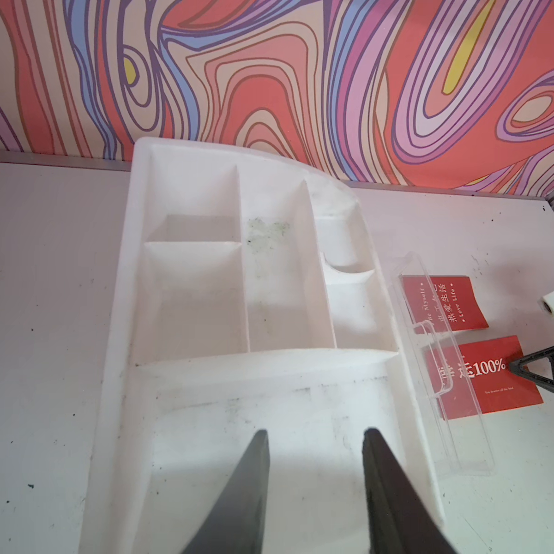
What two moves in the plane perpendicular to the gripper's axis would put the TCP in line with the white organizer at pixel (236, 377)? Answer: Left 1.9 inches, down 2.0 inches
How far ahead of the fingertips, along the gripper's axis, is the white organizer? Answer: Around 3.1 inches
